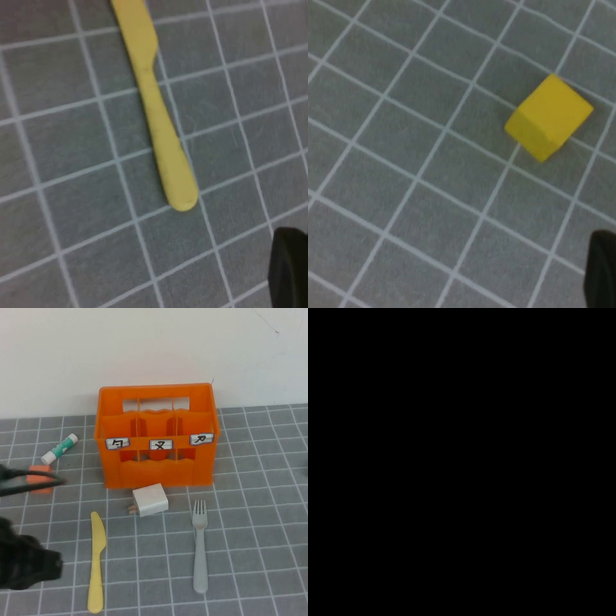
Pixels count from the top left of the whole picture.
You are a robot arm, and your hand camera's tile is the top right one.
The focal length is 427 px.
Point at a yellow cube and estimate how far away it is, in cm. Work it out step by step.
Position in the image: (549, 117)
Edge pixels: (522, 145), (573, 89)
Span in pixels = sqrt((573 - 522)**2 + (145 - 89)**2) = 76 px
True span ~ 4.9 cm
Distance from the camera = focal length * true span / span in pixels = 427 * 4.9 / 76 = 27.5 cm
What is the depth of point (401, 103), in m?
0.29
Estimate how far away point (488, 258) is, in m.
0.26
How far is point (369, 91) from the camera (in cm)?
29.2
